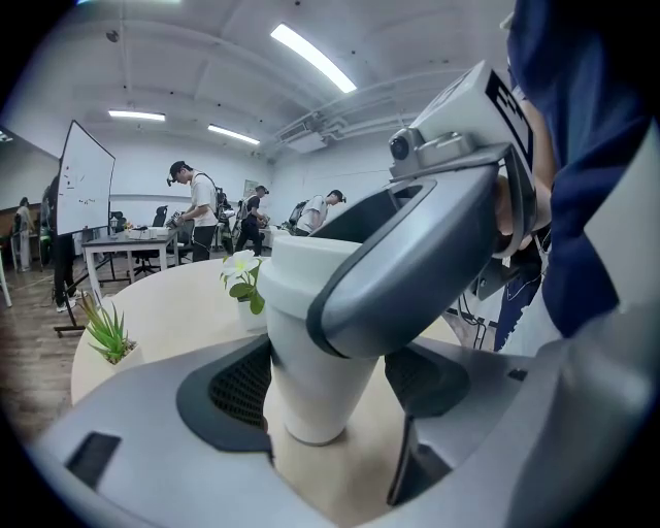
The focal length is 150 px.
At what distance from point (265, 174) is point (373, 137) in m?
3.488

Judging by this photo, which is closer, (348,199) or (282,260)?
(282,260)

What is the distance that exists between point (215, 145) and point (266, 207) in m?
2.359

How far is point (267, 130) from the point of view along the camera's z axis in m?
3.017

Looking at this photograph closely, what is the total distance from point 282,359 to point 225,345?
0.096 ft

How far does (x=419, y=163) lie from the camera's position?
0.279ft

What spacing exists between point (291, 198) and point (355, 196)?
1.986m

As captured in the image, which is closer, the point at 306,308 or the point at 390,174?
the point at 306,308

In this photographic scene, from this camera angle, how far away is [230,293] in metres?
0.226

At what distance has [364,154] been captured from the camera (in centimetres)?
261.9

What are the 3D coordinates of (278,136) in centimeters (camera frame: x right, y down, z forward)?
(-115.2, -291.6, 297.1)

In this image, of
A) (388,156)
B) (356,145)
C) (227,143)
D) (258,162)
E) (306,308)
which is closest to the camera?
(306,308)

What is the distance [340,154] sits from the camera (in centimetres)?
295.1

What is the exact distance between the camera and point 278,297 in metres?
0.057

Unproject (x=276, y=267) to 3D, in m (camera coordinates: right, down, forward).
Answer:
(-0.021, 0.003, 0.063)

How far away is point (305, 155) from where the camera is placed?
3604 mm

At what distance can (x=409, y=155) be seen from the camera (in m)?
0.089
